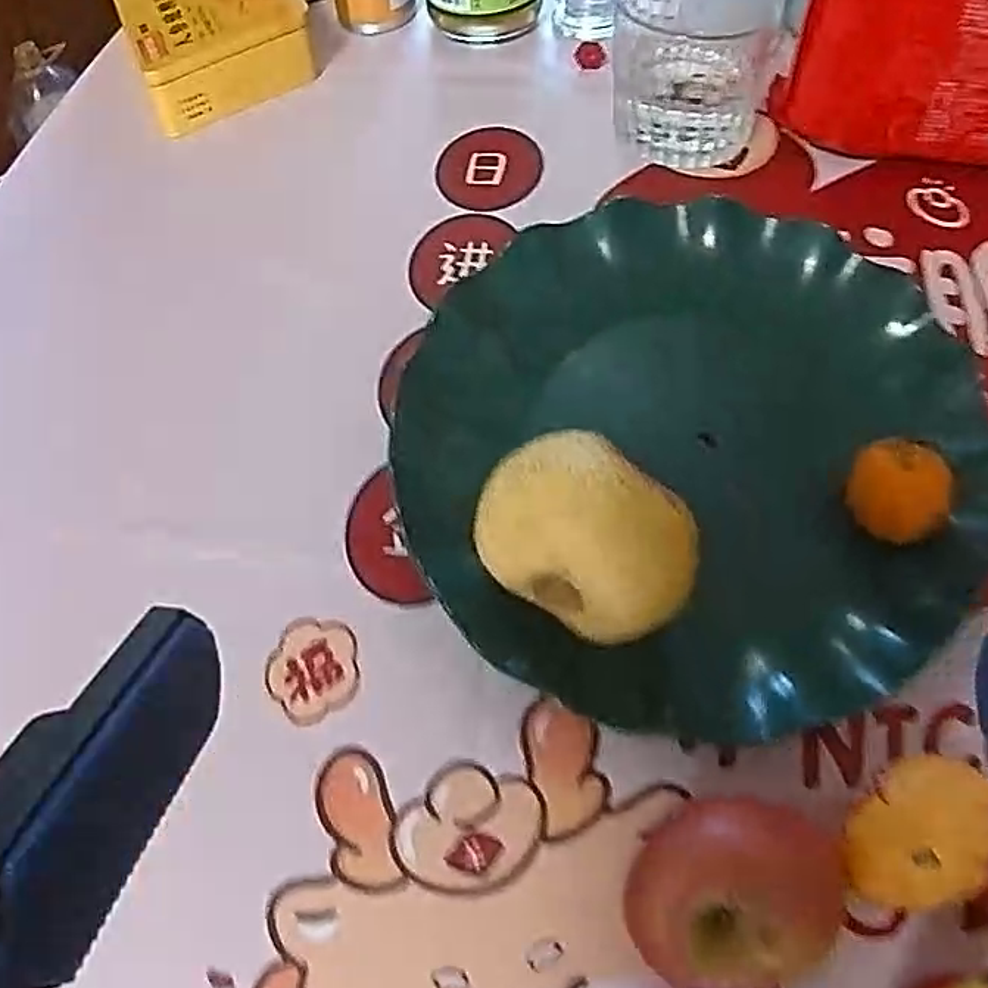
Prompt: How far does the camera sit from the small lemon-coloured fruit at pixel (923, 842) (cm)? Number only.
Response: 22.9

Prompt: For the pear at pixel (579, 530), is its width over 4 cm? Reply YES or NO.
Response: YES

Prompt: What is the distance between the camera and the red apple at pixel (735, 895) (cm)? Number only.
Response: 21.3

